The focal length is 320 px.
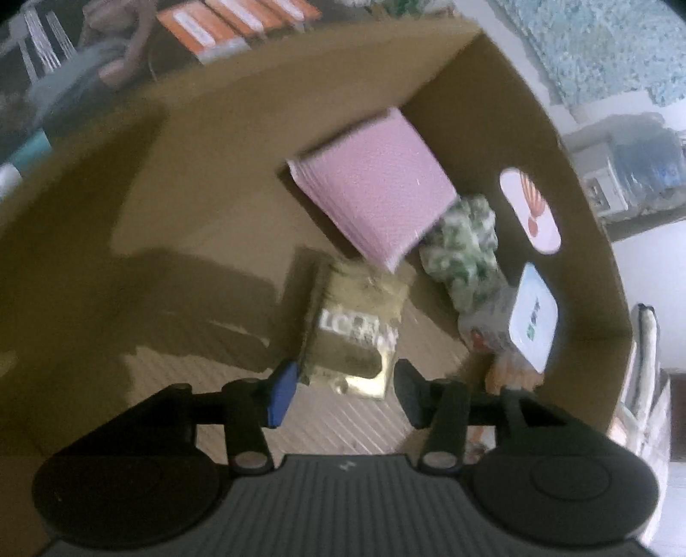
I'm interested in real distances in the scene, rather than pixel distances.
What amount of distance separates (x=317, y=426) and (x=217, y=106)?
0.18 meters

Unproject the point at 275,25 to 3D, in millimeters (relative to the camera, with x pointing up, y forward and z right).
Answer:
(298, 256, -80)

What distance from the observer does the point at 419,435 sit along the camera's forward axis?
218 millimetres

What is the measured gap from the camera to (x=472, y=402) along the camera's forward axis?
0.09 meters

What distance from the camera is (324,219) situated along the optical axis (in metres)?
0.20

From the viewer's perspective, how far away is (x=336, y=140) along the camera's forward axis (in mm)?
200

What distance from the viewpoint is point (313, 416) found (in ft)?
0.61

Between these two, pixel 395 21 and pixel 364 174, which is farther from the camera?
pixel 364 174

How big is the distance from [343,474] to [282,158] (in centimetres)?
16.2

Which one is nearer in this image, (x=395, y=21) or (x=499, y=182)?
(x=395, y=21)

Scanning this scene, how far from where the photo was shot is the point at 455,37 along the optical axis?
0.14 meters

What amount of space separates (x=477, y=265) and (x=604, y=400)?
0.500 feet

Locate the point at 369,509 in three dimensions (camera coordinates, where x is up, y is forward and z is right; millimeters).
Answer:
(-38, 47, 4)

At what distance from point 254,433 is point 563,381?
25.9cm

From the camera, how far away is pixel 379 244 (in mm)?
186

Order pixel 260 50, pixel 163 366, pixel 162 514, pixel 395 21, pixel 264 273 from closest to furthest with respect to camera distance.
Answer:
pixel 162 514 < pixel 260 50 < pixel 395 21 < pixel 163 366 < pixel 264 273

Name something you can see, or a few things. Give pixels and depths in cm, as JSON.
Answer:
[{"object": "white-lidded wipes pack", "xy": [532, 321], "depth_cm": 19.8}, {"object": "green-white scrunchie", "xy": [463, 253], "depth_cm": 20.3}, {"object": "gold-green tissue pack", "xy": [355, 334], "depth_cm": 16.6}, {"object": "pink folded cloth", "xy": [377, 193], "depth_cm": 18.9}, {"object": "cardboard box", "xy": [107, 180], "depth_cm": 6.9}]

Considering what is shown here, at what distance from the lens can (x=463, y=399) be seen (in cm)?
8.9
